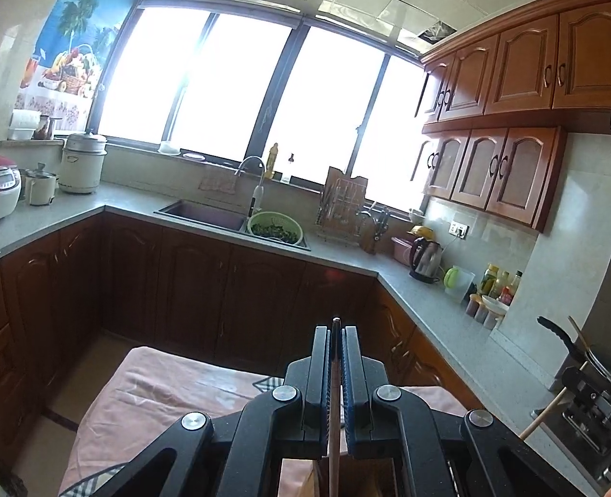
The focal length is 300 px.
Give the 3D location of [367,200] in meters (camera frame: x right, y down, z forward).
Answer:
(0.444, -0.349, 2.073)

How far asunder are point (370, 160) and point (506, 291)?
1313mm

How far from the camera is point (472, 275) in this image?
1.27 meters

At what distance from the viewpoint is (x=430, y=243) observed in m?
1.49

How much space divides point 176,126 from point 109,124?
0.58 metres

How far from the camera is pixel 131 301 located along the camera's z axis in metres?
1.33

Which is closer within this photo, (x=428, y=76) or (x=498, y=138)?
(x=498, y=138)

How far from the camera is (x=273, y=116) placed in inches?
72.99

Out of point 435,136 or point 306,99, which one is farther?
point 306,99

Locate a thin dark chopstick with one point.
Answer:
[334, 450]

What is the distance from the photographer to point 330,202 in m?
1.70

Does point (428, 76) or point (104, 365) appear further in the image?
point (428, 76)

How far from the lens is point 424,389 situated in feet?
2.11

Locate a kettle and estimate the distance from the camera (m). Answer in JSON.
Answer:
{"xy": [426, 257], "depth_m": 1.495}

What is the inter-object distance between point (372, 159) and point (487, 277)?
1.17 metres

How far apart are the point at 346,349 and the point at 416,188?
1.91 metres

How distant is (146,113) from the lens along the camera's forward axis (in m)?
1.74

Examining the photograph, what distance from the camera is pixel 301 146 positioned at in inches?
76.39

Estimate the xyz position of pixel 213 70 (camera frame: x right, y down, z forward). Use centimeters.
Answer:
(-67.7, -124.0, 173.0)
